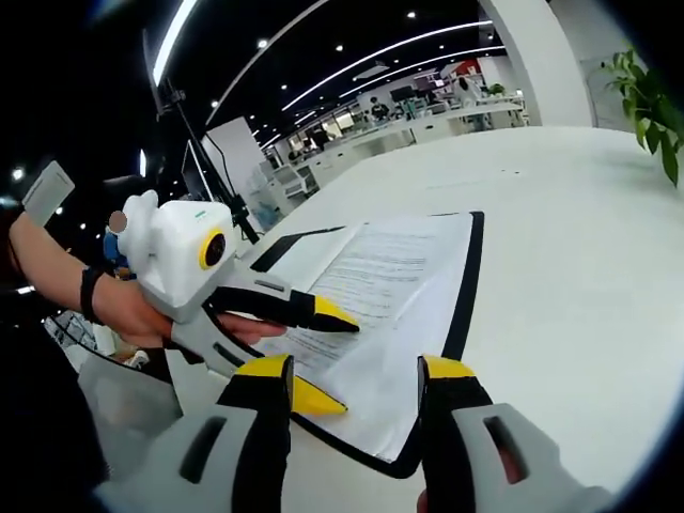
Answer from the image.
In camera coordinates, the spot at pixel (461, 308) has a depth of 7.0 inches.
Seen from the camera, the spot at pixel (218, 353) lies at a depth of 4.8 inches.
Measured from the camera, the spot at pixel (533, 336) is 4.8 inches away.
In this image, the depth of the spot at pixel (173, 232) is roughly 3.9 inches.
The camera's distance to the spot at pixel (390, 202) comes out to 17.6 inches.
When the spot at pixel (237, 135) and the spot at pixel (214, 343) are compared by camera distance, the farther is the spot at pixel (237, 135).
